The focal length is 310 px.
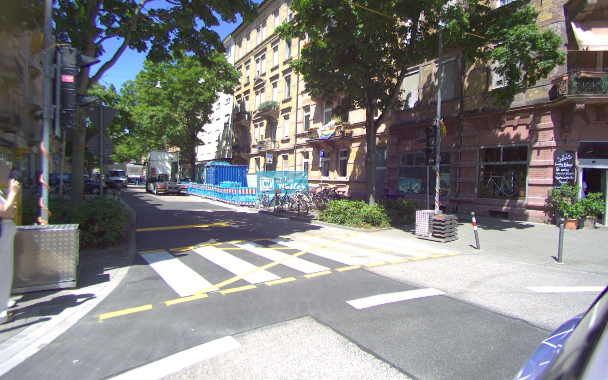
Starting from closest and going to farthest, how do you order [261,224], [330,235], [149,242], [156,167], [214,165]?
[149,242] → [330,235] → [261,224] → [214,165] → [156,167]

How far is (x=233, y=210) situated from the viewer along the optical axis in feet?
52.0

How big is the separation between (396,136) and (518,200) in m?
6.81

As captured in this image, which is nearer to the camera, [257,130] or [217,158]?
[257,130]

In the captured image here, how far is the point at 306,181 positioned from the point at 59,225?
18.6 meters

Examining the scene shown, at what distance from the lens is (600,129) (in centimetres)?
1163

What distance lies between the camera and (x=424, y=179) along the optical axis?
52.7 feet

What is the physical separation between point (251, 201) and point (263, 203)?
103 cm

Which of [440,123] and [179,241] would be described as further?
[440,123]

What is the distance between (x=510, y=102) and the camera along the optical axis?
41.7 ft

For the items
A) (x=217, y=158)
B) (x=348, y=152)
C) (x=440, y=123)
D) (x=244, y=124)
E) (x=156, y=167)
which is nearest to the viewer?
(x=440, y=123)

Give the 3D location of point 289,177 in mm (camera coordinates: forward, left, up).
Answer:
(18381, 614, 509)

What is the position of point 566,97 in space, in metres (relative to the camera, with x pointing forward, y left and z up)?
(10.94, -9.26, 2.99)

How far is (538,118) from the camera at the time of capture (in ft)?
39.1

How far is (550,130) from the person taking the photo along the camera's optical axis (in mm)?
11727

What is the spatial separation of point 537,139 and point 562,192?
7.20 ft

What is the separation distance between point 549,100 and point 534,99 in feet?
1.78

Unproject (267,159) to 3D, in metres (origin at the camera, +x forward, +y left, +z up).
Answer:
(29.58, 3.10, 2.48)

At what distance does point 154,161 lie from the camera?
29.3 metres

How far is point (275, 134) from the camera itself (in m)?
28.7

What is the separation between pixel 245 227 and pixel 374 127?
11563 millimetres

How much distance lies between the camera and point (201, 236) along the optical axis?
825 cm

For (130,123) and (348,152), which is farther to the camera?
(130,123)
